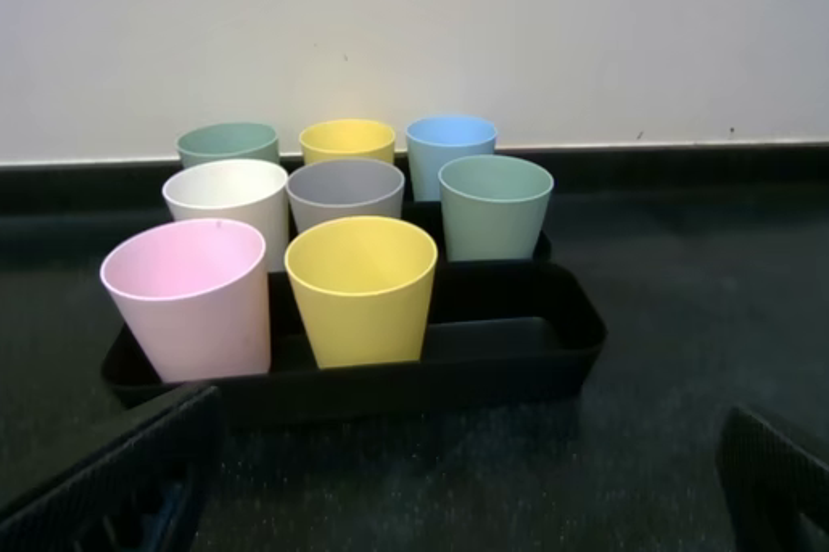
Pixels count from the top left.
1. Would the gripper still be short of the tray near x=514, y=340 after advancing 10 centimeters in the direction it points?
Yes.
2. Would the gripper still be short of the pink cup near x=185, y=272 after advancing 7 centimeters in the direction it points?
Yes.
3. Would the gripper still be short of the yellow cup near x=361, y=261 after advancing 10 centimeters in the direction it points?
Yes.
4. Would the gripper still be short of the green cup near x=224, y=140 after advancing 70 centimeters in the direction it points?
No.
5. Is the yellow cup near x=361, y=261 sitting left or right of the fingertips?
Left.
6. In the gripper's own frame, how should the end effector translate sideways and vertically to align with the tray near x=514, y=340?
Right 3.2 centimeters and down 12.3 centimeters.
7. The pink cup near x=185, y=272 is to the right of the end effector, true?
No.
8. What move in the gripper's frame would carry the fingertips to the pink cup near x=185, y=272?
Left 15.0 centimeters, down 5.5 centimeters and forward 16.8 centimeters.
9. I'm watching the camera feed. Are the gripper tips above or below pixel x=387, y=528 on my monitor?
Above.
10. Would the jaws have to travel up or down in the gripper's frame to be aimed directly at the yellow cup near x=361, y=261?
Down.
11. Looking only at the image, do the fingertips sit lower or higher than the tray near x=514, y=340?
Lower.
